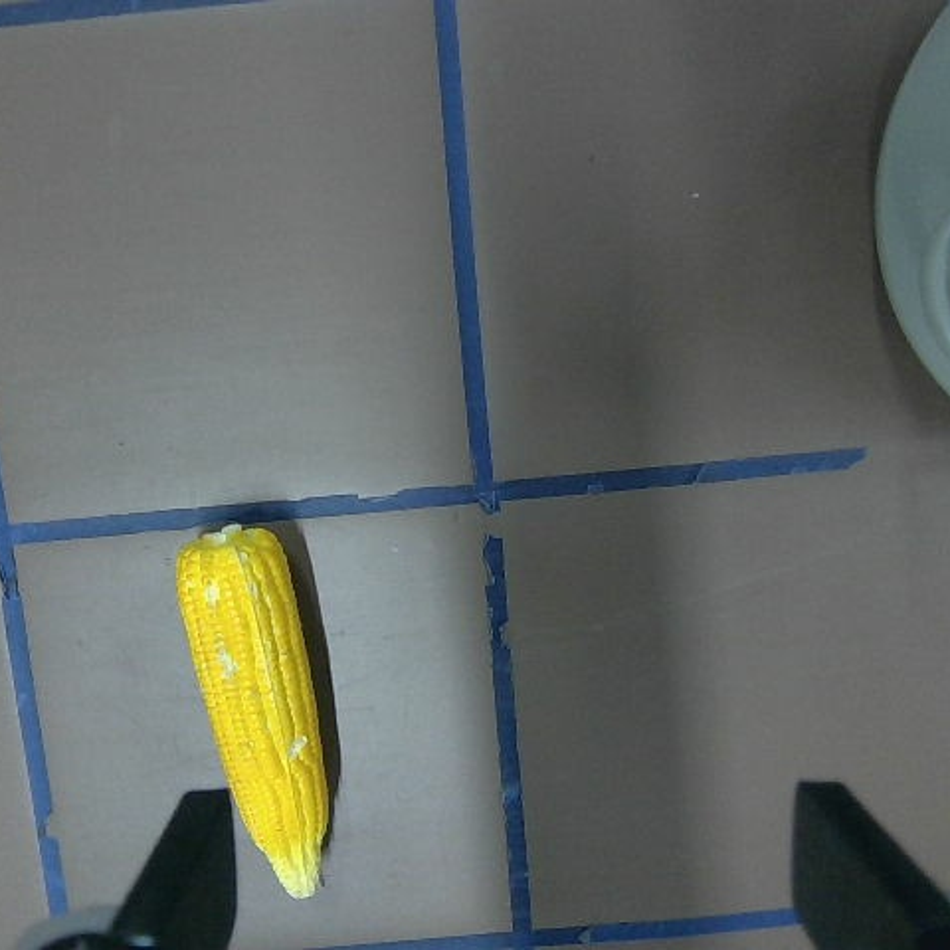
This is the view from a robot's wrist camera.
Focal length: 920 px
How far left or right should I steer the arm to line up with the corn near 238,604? Left: 10.2 centimetres.
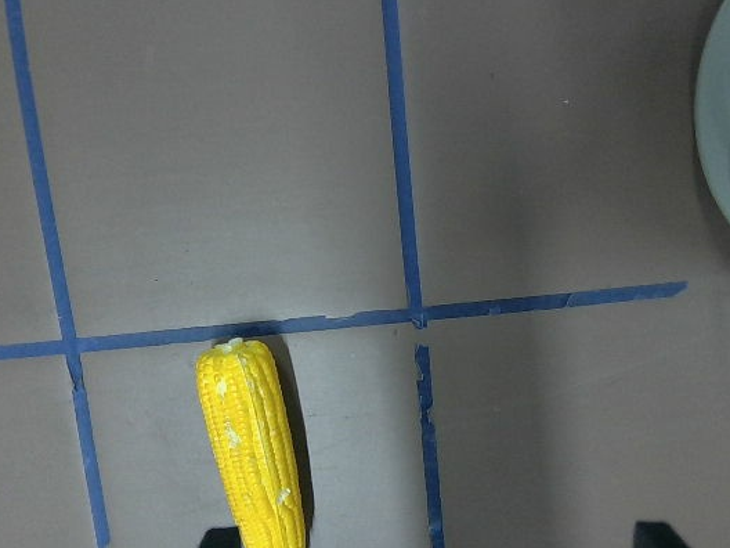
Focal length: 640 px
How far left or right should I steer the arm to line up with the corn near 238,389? Left: 10.4 centimetres.
